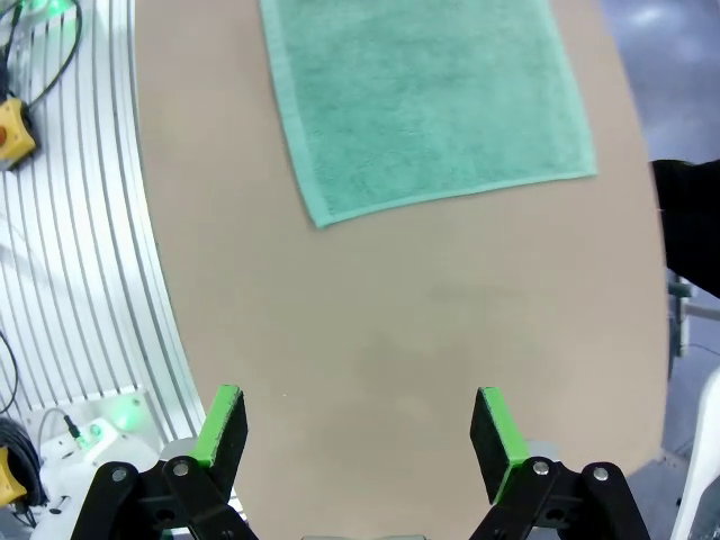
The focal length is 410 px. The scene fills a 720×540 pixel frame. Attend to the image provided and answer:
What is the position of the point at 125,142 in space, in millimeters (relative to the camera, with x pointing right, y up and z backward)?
(-311, 180, -451)

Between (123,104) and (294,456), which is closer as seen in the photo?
(294,456)

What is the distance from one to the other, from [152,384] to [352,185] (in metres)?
0.373

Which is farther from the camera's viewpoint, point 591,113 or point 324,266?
point 591,113

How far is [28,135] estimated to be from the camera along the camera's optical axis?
1.287 ft

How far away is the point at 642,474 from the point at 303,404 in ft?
7.293

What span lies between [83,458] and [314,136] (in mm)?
471

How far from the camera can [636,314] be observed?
0.448m

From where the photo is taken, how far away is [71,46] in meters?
0.418

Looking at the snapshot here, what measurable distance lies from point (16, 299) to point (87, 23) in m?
0.427

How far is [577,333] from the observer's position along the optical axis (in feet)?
1.412

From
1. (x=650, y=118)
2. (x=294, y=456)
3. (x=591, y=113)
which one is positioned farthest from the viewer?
(x=650, y=118)

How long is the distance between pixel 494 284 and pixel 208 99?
13.38 inches

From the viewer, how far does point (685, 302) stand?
152.8 cm

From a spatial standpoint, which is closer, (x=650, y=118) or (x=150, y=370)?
(x=150, y=370)

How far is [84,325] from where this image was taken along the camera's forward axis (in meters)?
0.461

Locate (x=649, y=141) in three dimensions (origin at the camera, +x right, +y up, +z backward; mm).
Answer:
(1341, 640, -1473)

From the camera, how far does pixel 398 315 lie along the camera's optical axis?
15.36 inches

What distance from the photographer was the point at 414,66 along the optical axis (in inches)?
14.74

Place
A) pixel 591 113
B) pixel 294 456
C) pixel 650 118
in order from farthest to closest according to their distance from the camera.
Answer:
pixel 650 118 > pixel 591 113 > pixel 294 456

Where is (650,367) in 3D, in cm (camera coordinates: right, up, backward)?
(41.0, -12.5, -46.3)

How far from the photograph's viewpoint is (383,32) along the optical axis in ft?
1.202

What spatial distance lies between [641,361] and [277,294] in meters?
0.482
